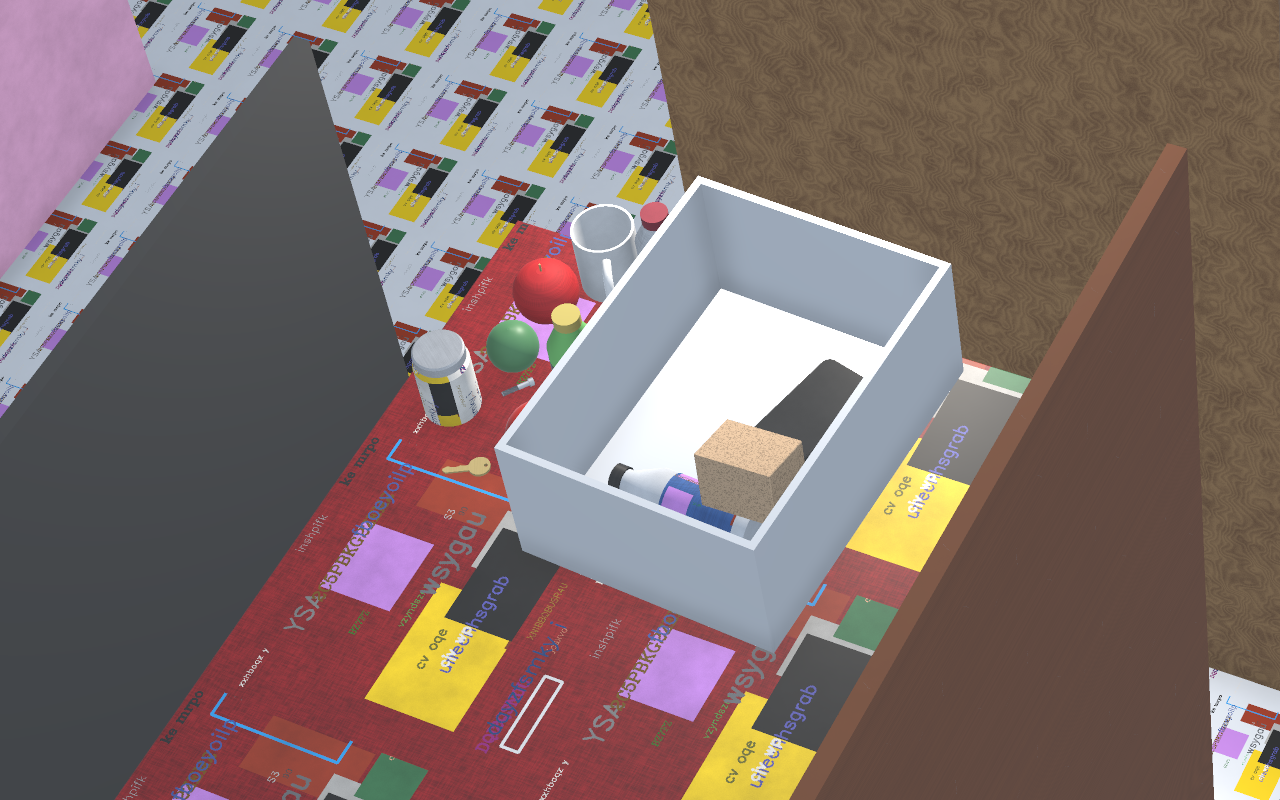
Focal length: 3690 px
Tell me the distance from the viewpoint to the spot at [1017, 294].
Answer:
14.2 ft
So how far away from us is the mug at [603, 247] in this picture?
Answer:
13.2 ft
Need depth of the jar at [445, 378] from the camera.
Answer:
12.6 ft
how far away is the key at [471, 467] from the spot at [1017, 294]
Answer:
2.6 ft
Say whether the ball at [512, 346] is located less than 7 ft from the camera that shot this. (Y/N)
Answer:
N
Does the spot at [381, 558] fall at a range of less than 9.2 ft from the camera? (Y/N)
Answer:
N
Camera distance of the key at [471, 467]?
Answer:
12.7 ft
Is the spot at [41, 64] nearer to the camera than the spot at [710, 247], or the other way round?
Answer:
The spot at [710, 247]
